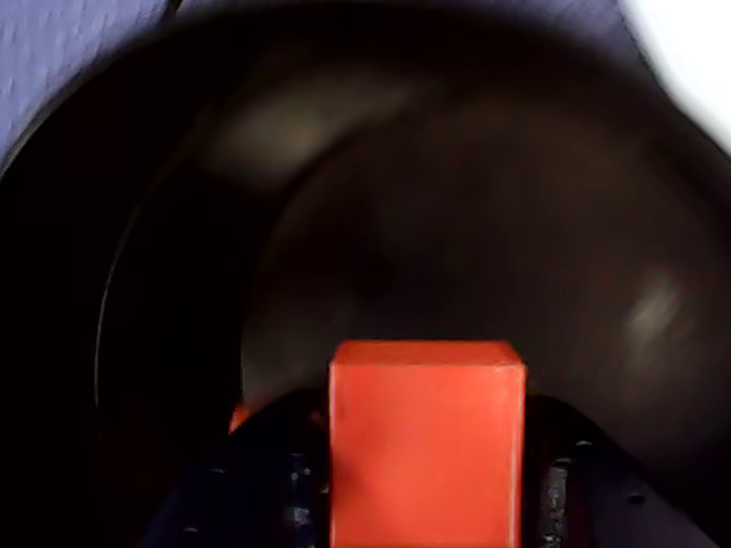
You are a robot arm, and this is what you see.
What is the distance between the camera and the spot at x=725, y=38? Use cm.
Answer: 17.1 cm
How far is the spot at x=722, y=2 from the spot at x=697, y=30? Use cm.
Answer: 0.9 cm
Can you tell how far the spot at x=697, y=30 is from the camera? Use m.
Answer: 0.173 m
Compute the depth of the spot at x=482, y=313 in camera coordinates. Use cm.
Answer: 20.1 cm
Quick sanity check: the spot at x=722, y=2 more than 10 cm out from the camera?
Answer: yes
